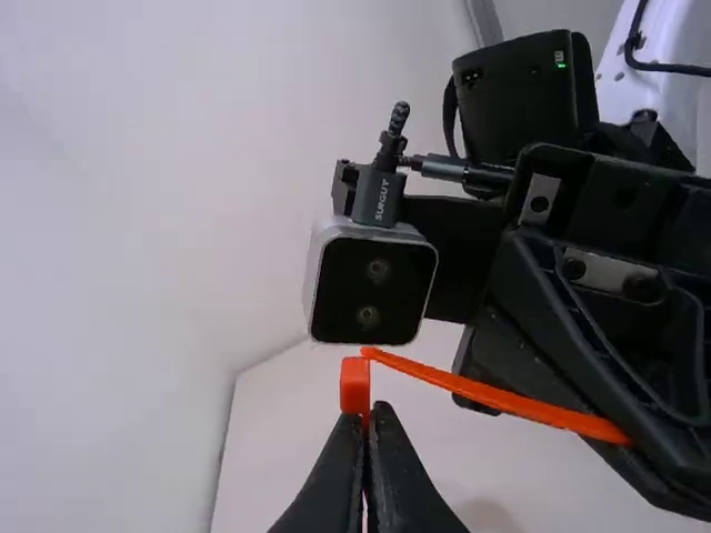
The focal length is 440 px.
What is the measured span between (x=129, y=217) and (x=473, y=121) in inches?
32.69

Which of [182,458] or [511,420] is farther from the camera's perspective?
[182,458]

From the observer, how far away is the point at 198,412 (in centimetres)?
80.4

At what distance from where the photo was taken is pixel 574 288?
13.1 cm

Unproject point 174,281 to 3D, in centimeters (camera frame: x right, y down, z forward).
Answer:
(-40.6, 2.3, 92.3)

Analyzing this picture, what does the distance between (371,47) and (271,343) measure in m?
0.668

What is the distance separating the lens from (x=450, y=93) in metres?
0.236

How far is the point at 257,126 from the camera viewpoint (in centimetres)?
83.8

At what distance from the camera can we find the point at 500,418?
0.579 metres

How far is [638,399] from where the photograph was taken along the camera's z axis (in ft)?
0.303

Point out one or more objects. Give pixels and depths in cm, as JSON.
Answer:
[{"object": "strap", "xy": [489, 396], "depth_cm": 10.6}]

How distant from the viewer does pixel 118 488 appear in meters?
0.546

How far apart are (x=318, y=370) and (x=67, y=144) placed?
63.8 centimetres

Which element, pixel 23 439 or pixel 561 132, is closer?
pixel 561 132

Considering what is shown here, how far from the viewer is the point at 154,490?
0.601 m

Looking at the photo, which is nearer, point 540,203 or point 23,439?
point 540,203

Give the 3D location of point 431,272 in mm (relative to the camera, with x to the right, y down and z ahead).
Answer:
(23, 1, 152)

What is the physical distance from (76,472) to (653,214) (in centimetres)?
61.9
